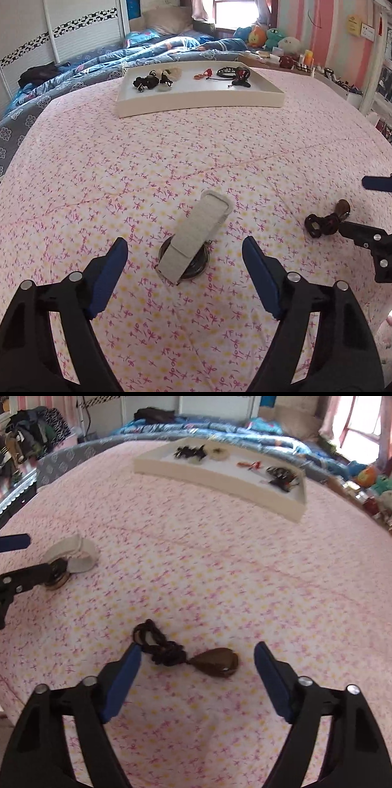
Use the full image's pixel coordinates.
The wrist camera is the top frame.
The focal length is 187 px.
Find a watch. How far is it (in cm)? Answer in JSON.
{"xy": [194, 235], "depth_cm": 13.4}
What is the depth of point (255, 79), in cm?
39.1
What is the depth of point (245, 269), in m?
0.149
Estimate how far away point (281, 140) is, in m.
0.259
